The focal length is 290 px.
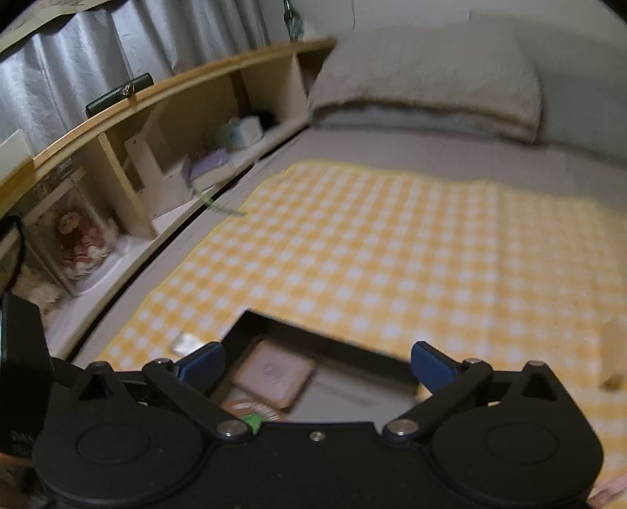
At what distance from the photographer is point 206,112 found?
812 mm

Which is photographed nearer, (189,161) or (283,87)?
(189,161)

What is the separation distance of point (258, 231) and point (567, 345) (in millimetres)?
517

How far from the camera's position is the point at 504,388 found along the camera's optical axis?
0.246ft

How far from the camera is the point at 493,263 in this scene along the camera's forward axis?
1.219ft

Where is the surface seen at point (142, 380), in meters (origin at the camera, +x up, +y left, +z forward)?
(-0.035, 0.058, 0.076)

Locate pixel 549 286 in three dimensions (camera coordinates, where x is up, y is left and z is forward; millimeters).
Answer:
(-21, -319, 315)

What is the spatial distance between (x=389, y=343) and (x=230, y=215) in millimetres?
417

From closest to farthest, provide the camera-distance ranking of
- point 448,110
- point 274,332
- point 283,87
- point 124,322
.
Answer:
1. point 274,332
2. point 124,322
3. point 448,110
4. point 283,87

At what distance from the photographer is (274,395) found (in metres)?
0.280

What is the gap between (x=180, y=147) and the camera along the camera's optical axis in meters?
0.743

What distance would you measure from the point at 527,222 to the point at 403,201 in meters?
0.238

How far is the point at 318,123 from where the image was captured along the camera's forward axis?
34.52 inches

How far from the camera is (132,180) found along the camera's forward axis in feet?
1.772

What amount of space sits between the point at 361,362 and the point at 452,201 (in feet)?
1.255

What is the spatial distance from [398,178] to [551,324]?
0.419 m

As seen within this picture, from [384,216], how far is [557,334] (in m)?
0.343

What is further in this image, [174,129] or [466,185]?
[174,129]

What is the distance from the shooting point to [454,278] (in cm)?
37.3

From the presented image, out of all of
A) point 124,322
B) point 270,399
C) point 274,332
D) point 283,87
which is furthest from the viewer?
point 283,87

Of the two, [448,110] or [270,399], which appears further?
[448,110]

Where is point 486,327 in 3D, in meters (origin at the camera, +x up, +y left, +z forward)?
(-0.066, -0.199, 0.306)

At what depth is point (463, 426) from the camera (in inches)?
2.06
